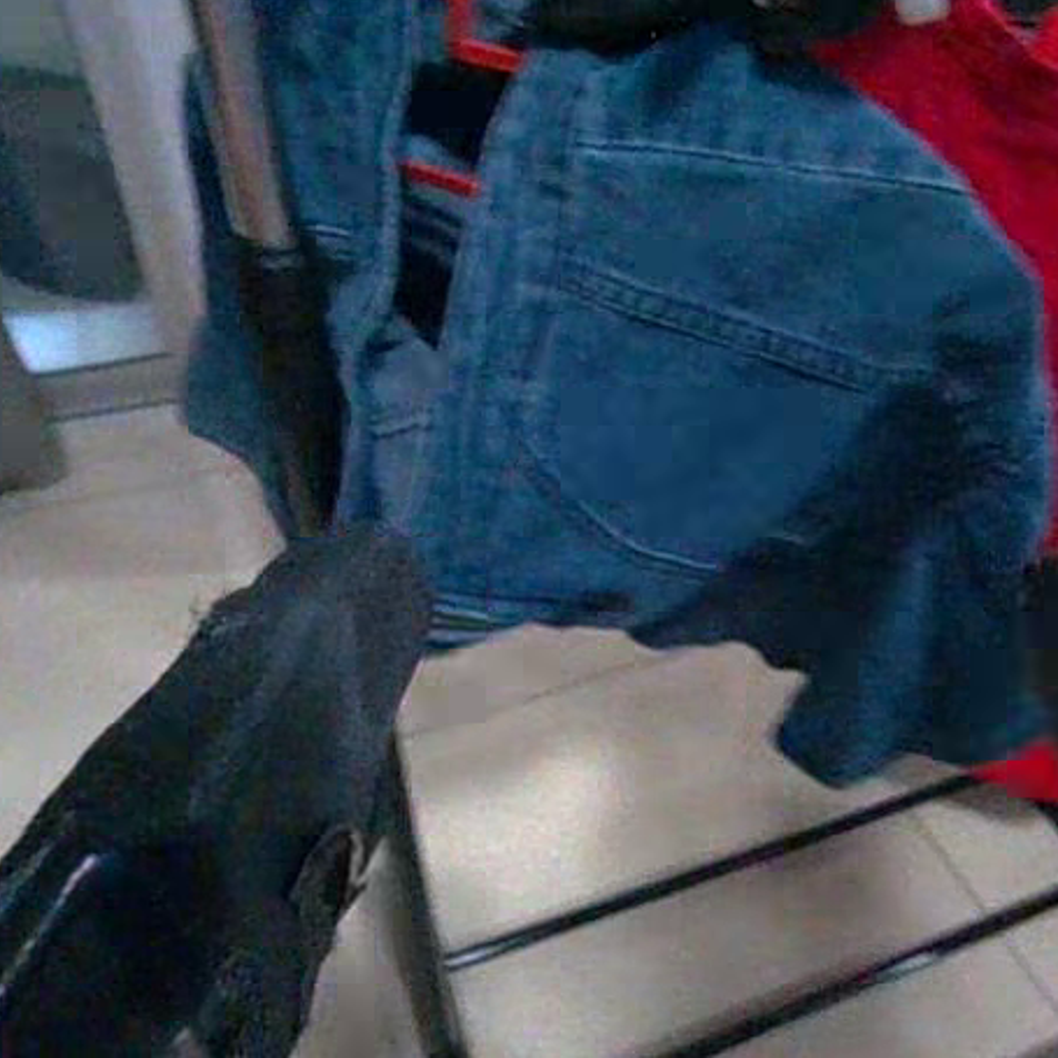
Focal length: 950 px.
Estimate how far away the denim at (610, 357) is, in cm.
35.9
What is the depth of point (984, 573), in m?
0.412
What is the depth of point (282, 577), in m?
0.083
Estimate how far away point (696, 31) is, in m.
0.329
